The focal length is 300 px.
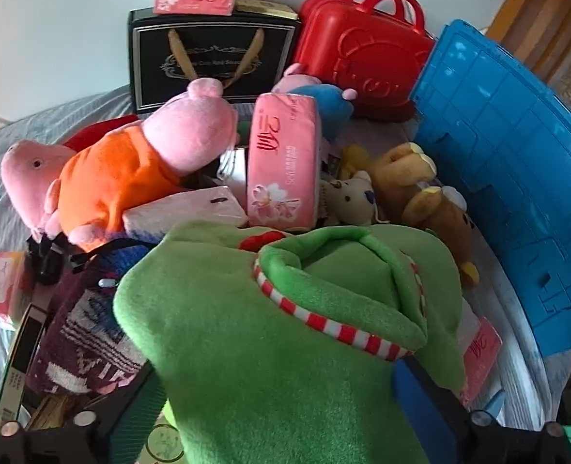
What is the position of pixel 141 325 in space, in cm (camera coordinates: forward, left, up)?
(10.2, 5.7, -3.5)

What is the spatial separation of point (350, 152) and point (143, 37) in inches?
14.55

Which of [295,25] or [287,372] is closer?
[287,372]

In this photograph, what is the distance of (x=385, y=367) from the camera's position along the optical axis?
10.6 centimetres

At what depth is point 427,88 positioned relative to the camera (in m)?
0.459

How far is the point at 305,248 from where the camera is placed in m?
0.148

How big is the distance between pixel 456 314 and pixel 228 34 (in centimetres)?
48.5

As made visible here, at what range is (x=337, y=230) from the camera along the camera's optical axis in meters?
0.164

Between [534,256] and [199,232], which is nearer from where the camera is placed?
[199,232]

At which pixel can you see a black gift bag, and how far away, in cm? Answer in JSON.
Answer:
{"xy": [208, 59], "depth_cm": 42.8}

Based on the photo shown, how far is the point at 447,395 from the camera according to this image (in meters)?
0.072

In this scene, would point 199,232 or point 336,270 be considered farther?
point 199,232

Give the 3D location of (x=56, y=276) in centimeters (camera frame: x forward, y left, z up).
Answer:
(25.7, 25.3, -3.9)

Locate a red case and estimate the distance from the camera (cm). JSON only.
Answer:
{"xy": [362, 59], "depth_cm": 46.4}

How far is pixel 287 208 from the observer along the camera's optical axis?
23.2cm

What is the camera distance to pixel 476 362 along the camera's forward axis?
0.765 feet

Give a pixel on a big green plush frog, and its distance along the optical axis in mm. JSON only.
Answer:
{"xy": [281, 373], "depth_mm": 92}

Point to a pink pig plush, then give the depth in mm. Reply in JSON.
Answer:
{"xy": [120, 175], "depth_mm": 208}

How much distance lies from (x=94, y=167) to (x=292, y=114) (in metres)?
0.168

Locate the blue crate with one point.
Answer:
(537, 198)

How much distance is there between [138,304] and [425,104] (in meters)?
0.555

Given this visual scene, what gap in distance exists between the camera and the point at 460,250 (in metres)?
0.314
